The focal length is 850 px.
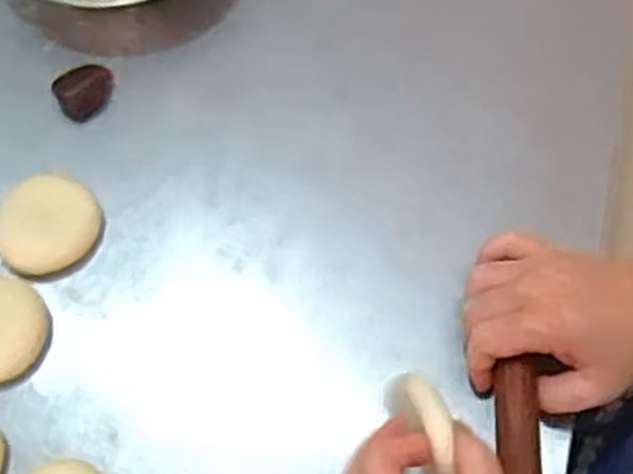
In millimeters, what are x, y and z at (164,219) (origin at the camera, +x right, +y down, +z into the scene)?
(-104, -12, 584)

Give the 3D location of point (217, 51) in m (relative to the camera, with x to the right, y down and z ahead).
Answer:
(-0.073, -0.138, 0.628)

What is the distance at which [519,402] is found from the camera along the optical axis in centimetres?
52.0

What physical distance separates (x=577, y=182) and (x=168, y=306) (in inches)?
12.50

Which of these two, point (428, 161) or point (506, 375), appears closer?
point (506, 375)

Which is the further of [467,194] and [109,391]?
[467,194]

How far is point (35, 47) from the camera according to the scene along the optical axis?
627mm

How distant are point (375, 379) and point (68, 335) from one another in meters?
0.199

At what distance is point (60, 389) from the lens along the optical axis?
0.539 metres

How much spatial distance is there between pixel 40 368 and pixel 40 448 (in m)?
0.049

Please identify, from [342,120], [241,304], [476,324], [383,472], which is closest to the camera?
[383,472]

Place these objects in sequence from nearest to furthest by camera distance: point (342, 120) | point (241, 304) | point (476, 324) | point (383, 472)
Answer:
point (383, 472)
point (476, 324)
point (241, 304)
point (342, 120)

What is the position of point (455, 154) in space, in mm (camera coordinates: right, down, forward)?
(104, -62, 630)

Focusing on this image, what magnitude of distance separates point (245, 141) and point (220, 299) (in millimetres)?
116

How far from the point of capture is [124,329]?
55.6 centimetres

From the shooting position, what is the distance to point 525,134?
2.148 feet

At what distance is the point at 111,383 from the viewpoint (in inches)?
21.37

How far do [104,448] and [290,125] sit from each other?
253 mm

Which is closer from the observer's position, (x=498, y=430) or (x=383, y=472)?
(x=383, y=472)

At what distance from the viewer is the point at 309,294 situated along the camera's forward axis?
575 mm

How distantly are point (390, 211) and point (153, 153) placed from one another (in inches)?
6.76

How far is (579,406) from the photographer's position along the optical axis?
507 mm

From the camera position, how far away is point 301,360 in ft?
1.833
